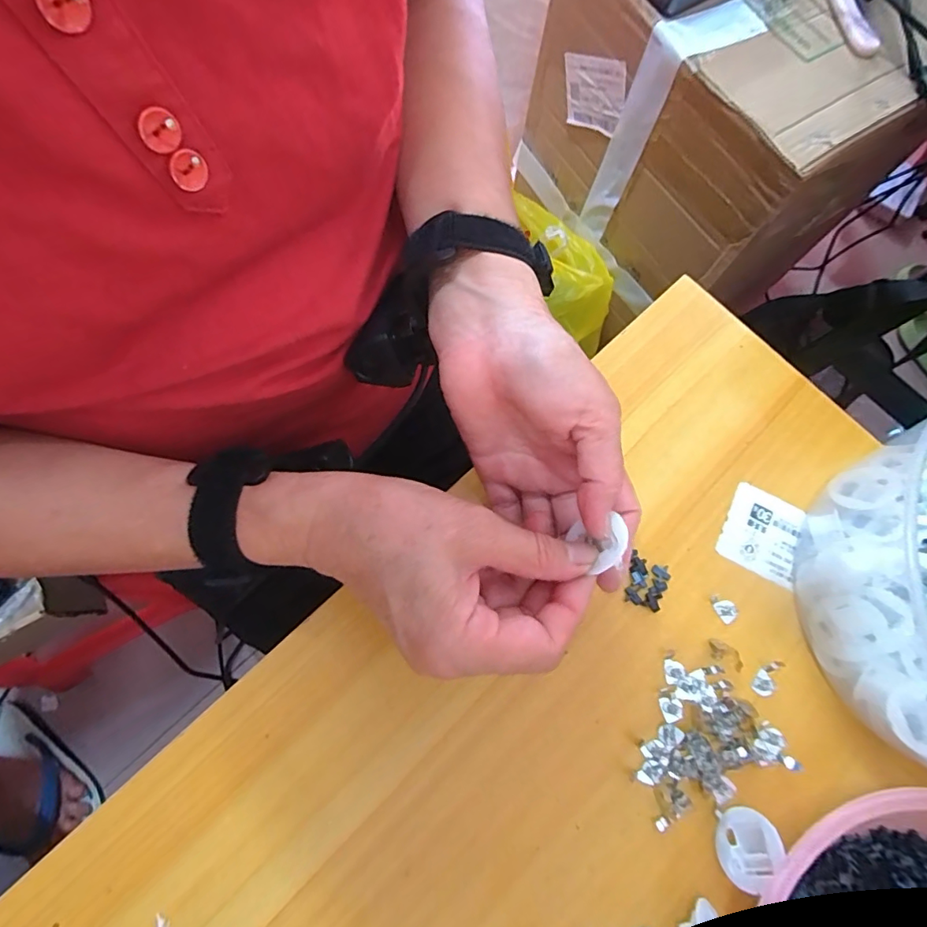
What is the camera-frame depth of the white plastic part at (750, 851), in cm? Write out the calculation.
Edges: (749, 807), (749, 895)
Real size across the line of sight ≈ 4.3 cm
Size in pixels = 895 - 807 = 88 px
Focal length ≈ 490 px
Distance = focal length · real size / size in pixels = 490 · 4.3 / 88 = 23.9 cm
